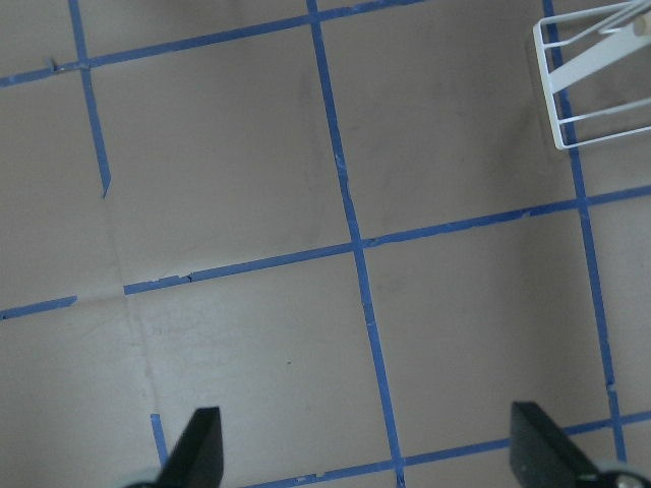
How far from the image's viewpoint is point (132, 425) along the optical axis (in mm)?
510

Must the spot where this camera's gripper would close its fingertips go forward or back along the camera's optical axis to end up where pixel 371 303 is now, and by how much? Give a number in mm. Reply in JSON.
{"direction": "forward", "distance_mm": 340}

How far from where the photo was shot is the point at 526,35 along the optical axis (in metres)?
0.482

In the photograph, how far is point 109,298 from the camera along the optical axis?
50.3 cm

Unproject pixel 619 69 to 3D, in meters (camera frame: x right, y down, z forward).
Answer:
(0.299, -0.179, 0.482)

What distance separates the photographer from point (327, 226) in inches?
19.54

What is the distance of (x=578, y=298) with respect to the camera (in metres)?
0.497

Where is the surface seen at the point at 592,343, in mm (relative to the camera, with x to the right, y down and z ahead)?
(280, 105, 500)

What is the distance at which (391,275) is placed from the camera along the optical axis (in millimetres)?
498

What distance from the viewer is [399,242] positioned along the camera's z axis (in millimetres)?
496

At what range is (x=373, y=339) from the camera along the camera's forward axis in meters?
0.502

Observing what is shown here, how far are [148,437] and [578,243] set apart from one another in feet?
1.649

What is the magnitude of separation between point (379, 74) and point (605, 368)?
391mm

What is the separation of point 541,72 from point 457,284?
0.761ft

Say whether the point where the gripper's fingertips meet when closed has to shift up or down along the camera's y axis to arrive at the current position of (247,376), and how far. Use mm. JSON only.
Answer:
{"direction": "down", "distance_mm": 84}

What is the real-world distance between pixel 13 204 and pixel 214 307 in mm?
238

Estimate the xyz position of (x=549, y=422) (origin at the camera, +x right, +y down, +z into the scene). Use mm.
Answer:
(61, 49, 129)

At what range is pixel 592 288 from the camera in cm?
49.7

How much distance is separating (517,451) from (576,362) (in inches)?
16.57

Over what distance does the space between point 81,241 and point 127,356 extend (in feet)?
0.431

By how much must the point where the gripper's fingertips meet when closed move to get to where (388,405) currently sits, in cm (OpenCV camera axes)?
(5.3, 11.5, 34.6)

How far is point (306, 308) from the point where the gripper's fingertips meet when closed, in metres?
0.343
